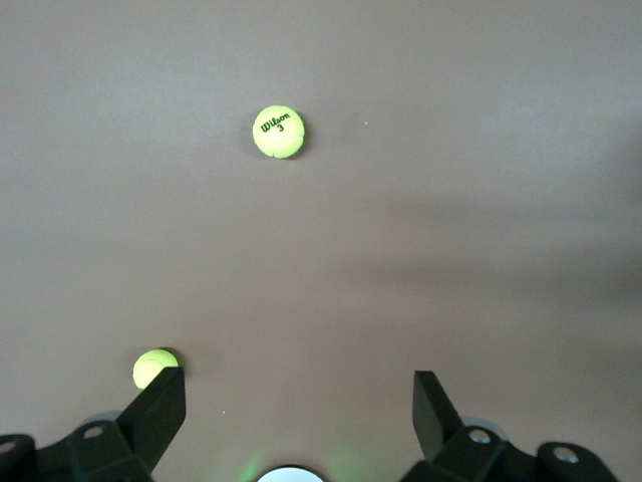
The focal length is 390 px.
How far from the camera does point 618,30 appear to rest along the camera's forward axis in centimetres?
52.4

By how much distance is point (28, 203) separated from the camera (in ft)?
1.957

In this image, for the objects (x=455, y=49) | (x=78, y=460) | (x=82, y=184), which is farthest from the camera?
(x=82, y=184)

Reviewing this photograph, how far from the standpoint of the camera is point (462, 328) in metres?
0.628

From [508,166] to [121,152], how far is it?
572 millimetres

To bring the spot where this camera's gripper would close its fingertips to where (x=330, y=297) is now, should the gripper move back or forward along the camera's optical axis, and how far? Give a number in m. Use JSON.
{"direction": "forward", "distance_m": 0.456}

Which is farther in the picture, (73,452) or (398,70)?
(398,70)

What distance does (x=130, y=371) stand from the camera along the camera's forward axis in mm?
660

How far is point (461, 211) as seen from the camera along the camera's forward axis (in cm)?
58.4

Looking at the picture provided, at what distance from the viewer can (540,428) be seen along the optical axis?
667mm

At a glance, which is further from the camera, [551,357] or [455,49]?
[551,357]

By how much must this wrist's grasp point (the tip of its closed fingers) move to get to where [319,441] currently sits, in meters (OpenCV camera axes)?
(0.002, 0.283, 0.518)

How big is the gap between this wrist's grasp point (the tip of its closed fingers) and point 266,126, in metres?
0.413

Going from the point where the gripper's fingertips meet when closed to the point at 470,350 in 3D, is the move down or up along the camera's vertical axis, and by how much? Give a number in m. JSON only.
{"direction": "down", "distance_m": 0.111}

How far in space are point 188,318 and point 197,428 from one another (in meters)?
0.209

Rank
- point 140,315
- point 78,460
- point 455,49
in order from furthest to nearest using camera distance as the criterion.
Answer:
point 140,315, point 455,49, point 78,460

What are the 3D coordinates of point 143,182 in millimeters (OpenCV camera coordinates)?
(-272, -95, 585)

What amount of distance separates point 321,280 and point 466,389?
310 millimetres

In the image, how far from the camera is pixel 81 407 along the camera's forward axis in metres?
0.679

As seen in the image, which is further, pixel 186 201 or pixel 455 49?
pixel 186 201

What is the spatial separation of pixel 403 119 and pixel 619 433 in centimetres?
64.9

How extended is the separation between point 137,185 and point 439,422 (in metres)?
0.586

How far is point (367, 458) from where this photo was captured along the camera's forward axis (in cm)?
68.8

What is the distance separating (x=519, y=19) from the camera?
52.3cm

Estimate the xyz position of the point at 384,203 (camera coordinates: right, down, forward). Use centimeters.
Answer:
(9.1, -6.3, 58.4)

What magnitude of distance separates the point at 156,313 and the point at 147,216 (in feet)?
0.527

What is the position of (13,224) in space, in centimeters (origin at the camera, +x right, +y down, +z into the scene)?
(-48.7, -3.3, 60.5)
